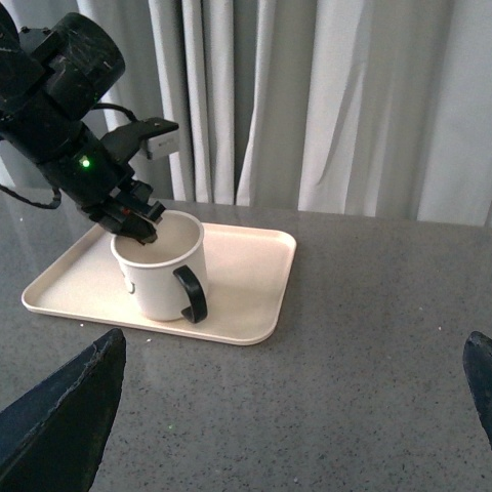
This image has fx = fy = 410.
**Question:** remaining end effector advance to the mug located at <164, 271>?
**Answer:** about 0.254 metres

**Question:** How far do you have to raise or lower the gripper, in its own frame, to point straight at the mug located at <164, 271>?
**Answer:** down 0.144 metres

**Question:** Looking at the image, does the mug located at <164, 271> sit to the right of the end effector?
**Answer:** no

